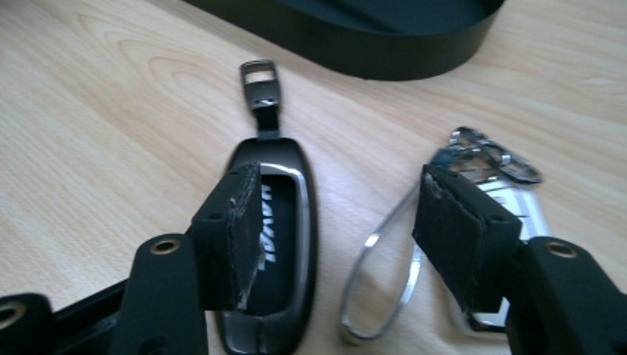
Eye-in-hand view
<question>camera to the surface at (67, 246) distance pls
[A] 0.13m [B] 0.22m [C] 0.08m [D] 0.05m</question>
<answer>[A] 0.13m</answer>
<question>camera to the surface at (570, 67) distance pls
[A] 0.20m [B] 0.10m</question>
<answer>[A] 0.20m</answer>
<question>camera to the surface at (360, 201) distance pls
[A] 0.10m [B] 0.32m [C] 0.15m [D] 0.22m</question>
<answer>[C] 0.15m</answer>
<question>camera to the surface at (190, 98) distance pls
[A] 0.18m [B] 0.09m [C] 0.34m [D] 0.64m</question>
<answer>[A] 0.18m</answer>
<question>camera to the surface at (138, 102) distance pls
[A] 0.37m [B] 0.18m [C] 0.78m [D] 0.08m</question>
<answer>[B] 0.18m</answer>
<question>camera to the surface at (55, 215) distance pls
[A] 0.14m [B] 0.07m</question>
<answer>[A] 0.14m</answer>
<question>From the camera, how far is the surface at (272, 246)?
[A] 0.12m [B] 0.25m [C] 1.07m [D] 0.52m</question>
<answer>[A] 0.12m</answer>
